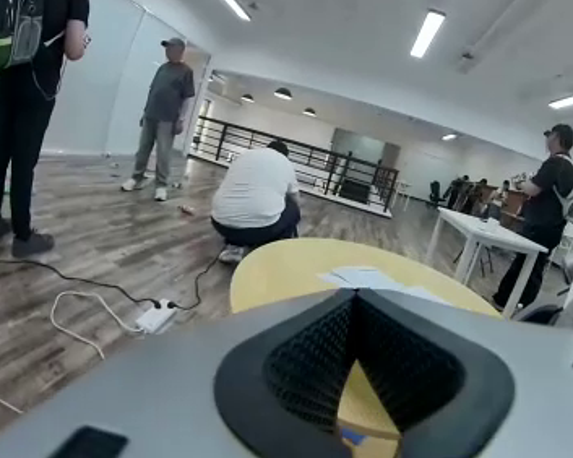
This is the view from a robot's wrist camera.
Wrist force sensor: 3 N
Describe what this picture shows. A large indoor room with a wood-look floor, where several people stand around and one in a white top crouches near a round yellow table, with a dark gripper in the foreground.
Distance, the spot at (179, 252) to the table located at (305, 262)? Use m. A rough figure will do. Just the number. 1.5
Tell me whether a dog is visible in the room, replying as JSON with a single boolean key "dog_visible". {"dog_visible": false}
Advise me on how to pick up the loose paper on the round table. Pinch it gently by an edge.
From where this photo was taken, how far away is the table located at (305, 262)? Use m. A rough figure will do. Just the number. 0.5
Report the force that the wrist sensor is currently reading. The wrist force sensor reads 3 N.
